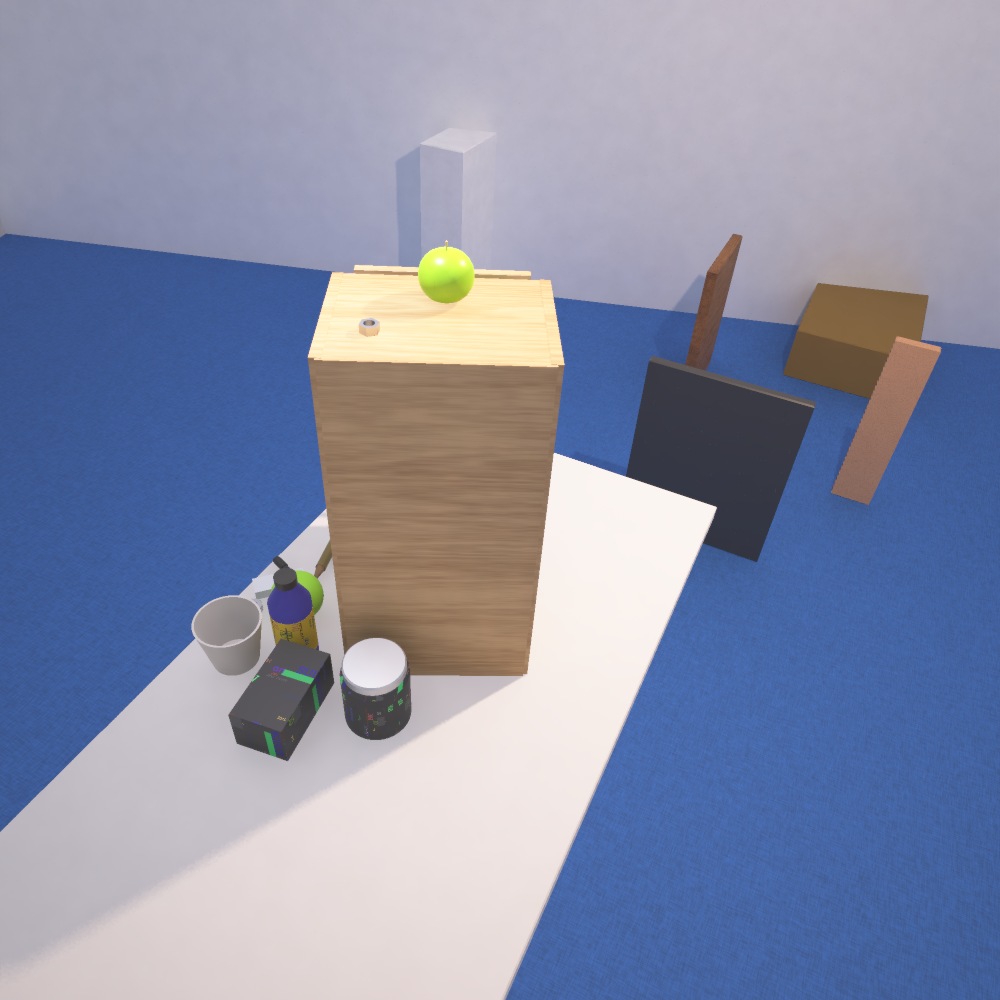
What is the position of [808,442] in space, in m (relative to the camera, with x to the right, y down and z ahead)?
(1.187, -0.221, 3.092)

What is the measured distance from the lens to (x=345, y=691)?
996 millimetres

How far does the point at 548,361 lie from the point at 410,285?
213 mm

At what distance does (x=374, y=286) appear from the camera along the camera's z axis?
909mm

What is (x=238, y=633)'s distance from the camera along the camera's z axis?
114.8cm

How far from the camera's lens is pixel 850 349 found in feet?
10.690

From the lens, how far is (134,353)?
3.323m

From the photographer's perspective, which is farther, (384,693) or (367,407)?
(384,693)

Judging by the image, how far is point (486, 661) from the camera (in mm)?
1110

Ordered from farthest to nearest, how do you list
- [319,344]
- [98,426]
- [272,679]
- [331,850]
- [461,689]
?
1. [98,426]
2. [461,689]
3. [272,679]
4. [331,850]
5. [319,344]

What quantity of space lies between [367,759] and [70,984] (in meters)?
0.376

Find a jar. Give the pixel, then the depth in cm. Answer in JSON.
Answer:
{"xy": [376, 688], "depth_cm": 97.5}

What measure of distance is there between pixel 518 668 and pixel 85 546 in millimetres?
1892

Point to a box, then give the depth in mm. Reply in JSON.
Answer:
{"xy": [282, 699], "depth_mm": 1009}

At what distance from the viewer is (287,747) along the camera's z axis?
100.4cm

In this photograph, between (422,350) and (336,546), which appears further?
(336,546)

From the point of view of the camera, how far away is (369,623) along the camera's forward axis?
1.050m

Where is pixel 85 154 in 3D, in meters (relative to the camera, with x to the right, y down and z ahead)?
(-1.944, -1.620, 3.769)

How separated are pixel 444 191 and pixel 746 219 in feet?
4.333
